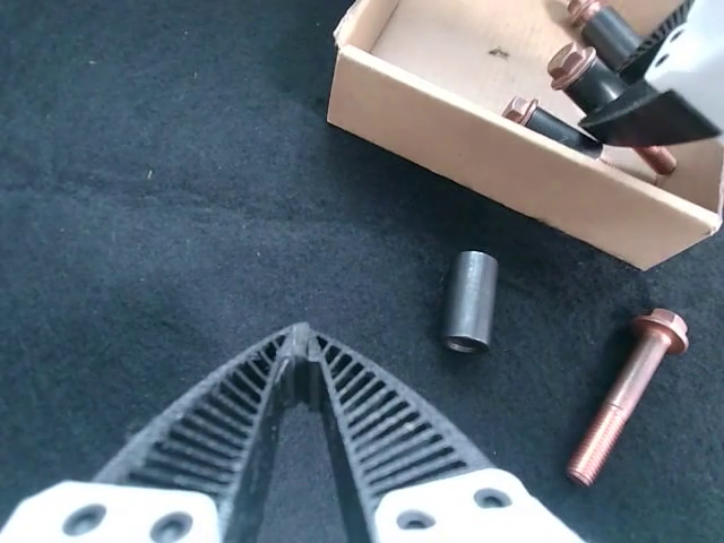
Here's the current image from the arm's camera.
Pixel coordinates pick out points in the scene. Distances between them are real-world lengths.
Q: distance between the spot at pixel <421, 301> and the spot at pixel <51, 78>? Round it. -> Roughly 18 cm in a straight line.
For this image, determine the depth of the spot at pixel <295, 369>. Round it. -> The spot at pixel <295, 369> sits about 12 cm away.
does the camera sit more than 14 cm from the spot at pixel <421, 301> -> yes
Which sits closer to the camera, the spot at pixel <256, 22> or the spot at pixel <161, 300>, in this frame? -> It's the spot at pixel <161, 300>.
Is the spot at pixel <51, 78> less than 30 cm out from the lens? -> yes
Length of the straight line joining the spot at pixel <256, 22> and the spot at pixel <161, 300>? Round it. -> About 14 cm.
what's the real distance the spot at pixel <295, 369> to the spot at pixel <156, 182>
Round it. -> They're about 12 cm apart.
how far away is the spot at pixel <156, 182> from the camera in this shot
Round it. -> 20 cm or so.
